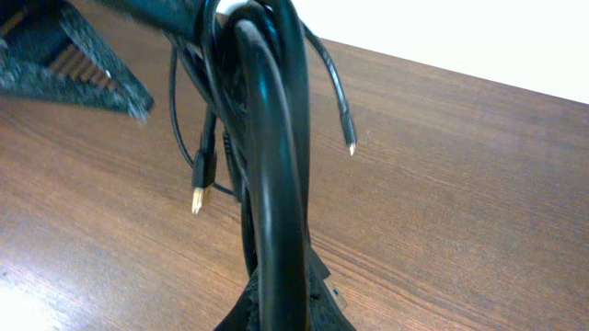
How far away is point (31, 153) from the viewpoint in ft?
1.638

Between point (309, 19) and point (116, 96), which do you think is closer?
point (116, 96)

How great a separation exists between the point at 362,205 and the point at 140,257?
31.5 centimetres

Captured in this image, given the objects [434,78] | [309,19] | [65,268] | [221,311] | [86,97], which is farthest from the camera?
[309,19]

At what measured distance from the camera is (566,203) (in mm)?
417

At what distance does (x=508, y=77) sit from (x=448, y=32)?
0.138m

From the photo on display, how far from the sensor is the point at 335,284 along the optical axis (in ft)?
1.235

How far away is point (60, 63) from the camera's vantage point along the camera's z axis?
0.166m

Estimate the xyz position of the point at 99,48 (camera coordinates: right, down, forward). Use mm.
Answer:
(-117, -71, 181)

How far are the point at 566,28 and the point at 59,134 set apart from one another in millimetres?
822

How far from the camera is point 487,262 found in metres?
0.382

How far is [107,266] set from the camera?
399mm

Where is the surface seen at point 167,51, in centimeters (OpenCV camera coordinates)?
(-25.9, -23.2, 61.4)

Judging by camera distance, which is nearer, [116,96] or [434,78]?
[116,96]

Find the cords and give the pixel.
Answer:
(267, 138)

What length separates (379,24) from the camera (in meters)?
0.543

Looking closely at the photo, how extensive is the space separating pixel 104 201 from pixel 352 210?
14.59 inches

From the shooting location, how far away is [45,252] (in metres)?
0.413
